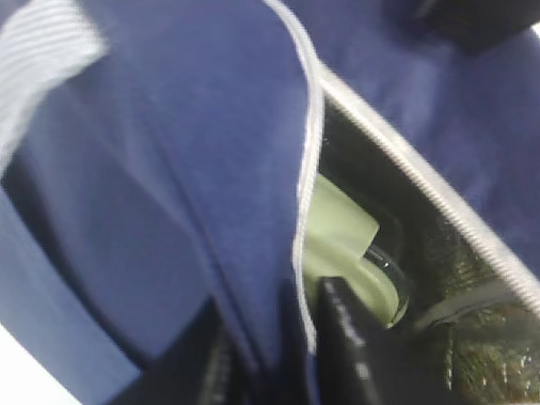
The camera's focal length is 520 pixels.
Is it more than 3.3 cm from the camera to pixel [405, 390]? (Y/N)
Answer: Y
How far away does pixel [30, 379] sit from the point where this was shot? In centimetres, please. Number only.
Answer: 28.8
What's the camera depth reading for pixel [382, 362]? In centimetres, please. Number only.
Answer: 8.2
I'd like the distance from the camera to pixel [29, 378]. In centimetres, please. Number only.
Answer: 28.8
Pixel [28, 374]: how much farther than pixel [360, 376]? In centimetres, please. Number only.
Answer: 21.0
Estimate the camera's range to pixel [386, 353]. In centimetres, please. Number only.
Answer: 8.7
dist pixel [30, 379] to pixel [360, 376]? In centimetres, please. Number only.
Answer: 26.2
